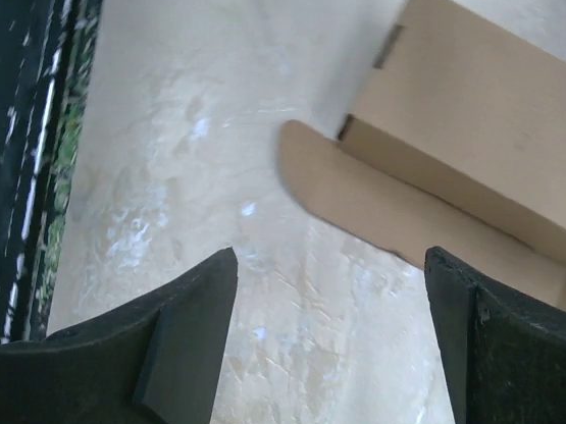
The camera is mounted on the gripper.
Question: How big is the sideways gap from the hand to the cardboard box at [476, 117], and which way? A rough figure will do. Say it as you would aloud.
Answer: Eight centimetres to the right

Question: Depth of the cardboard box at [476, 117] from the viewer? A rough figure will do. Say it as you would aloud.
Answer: Twenty-two centimetres

